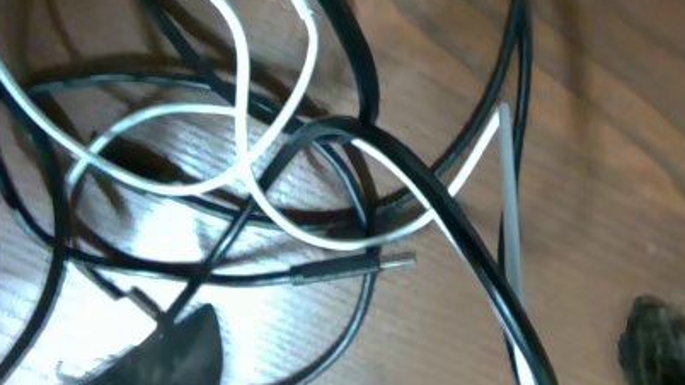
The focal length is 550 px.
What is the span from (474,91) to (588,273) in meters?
0.091

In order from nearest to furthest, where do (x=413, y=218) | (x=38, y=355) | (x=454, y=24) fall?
(x=454, y=24)
(x=413, y=218)
(x=38, y=355)

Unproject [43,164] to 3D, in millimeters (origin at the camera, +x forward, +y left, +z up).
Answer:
(209, 105, 10)

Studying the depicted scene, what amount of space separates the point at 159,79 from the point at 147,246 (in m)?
0.064

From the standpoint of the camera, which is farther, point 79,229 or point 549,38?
point 79,229

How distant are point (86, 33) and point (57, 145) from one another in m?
0.041

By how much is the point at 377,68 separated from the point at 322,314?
10.0 cm

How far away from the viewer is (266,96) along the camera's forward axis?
0.658 ft

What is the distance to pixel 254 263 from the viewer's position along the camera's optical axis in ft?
0.724

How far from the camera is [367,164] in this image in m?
0.207

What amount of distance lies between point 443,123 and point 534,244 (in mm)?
62

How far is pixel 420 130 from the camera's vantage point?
20.3cm

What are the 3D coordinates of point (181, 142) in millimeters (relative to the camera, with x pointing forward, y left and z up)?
(207, 57, 18)

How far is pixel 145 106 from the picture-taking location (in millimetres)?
203

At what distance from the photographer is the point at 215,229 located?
0.217 meters

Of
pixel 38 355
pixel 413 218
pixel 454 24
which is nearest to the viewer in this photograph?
pixel 454 24

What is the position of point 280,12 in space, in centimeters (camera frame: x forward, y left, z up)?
(19.2, 2.1, 6.2)

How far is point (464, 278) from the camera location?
221 millimetres

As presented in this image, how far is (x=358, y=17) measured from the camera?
0.627ft

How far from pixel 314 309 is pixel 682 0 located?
0.602 feet

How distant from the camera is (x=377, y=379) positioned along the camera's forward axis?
0.774ft

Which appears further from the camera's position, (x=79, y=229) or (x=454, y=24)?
(x=79, y=229)

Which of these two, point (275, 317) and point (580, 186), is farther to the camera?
point (275, 317)
